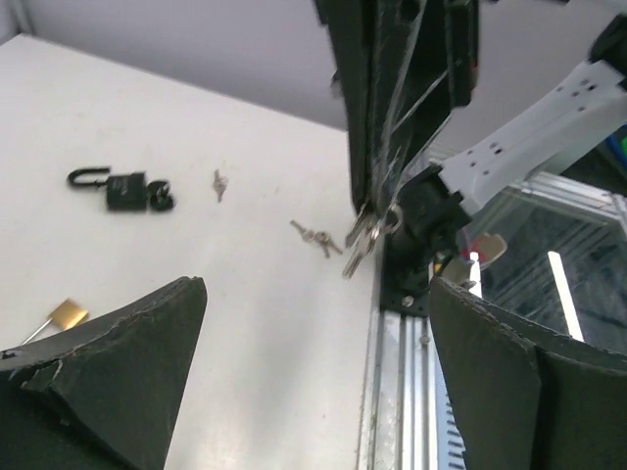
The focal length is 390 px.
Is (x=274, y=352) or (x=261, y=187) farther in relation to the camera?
(x=261, y=187)

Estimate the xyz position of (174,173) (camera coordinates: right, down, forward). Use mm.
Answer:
(-207, -97, 570)

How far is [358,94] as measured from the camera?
15.8cm

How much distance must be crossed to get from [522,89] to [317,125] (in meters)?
0.373

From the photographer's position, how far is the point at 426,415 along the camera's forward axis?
438 millimetres

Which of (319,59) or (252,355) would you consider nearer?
(252,355)

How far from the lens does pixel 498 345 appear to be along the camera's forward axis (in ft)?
0.297

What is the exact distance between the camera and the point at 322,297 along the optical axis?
1.640 feet

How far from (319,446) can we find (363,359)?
0.112m

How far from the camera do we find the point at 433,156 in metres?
0.757

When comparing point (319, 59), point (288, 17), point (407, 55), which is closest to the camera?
point (407, 55)

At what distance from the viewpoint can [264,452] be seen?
1.234ft

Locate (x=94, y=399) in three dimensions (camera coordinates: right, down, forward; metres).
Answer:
(-0.045, 0.033, 0.078)

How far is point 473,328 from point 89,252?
0.479m

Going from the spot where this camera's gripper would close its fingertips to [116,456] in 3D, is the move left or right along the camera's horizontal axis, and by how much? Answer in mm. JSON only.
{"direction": "left", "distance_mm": 45}

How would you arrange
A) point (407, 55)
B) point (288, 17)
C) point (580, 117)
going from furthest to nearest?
point (288, 17)
point (580, 117)
point (407, 55)

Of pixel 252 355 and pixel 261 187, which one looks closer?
pixel 252 355

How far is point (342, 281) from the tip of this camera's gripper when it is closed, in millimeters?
377

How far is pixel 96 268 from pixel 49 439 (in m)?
0.441

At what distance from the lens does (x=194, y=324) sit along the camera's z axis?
0.139 metres

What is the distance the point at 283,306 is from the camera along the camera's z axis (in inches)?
18.82

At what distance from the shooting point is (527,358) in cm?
7.8

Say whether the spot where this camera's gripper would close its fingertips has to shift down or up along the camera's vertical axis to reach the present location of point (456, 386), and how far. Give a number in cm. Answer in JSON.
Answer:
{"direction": "down", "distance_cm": 2.7}

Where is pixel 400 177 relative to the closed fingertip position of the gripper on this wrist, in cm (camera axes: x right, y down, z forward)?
(4.0, -4.6, 2.8)

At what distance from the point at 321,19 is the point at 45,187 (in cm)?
49.6

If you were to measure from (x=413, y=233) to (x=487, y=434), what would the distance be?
0.399m

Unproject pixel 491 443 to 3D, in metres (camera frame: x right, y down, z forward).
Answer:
(0.044, 0.050, 0.094)
